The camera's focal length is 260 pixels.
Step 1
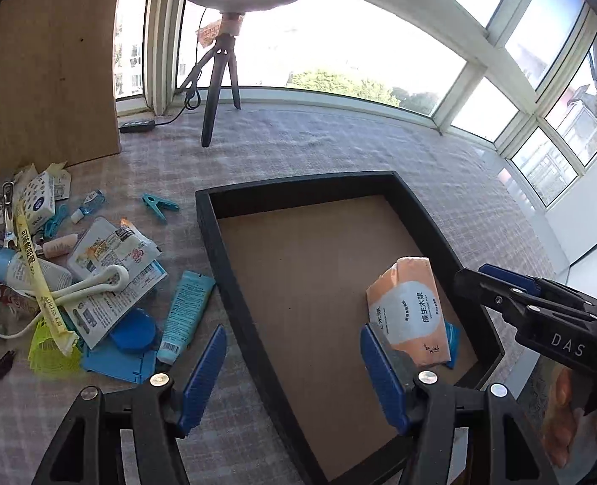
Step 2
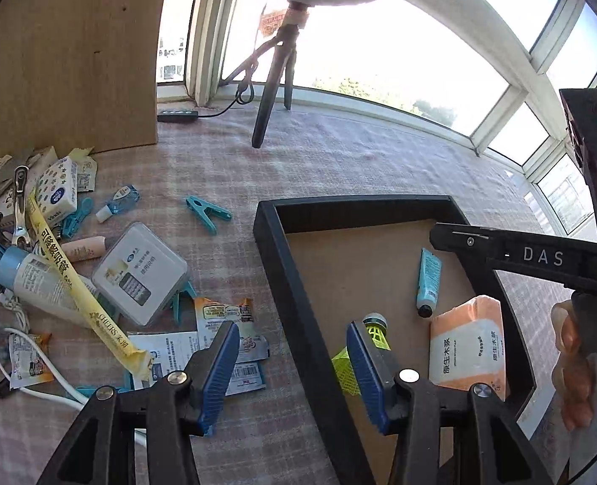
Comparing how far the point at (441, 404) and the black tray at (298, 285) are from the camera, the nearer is the point at (441, 404).
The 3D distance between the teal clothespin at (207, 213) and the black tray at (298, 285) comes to 14 cm.
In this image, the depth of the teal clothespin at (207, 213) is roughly 27 cm.
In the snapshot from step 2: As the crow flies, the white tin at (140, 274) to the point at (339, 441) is 20 cm.
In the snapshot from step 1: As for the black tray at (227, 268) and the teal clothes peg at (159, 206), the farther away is the teal clothes peg.
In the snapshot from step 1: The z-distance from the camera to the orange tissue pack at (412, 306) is 22 cm.
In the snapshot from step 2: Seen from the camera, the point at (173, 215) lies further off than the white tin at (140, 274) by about 9 cm.
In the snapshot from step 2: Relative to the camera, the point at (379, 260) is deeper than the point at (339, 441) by 15 cm.
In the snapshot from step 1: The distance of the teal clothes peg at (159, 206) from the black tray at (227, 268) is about 15 cm.
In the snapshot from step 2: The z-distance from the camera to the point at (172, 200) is 28 cm.
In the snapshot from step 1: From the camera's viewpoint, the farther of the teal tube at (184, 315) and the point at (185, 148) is the point at (185, 148).
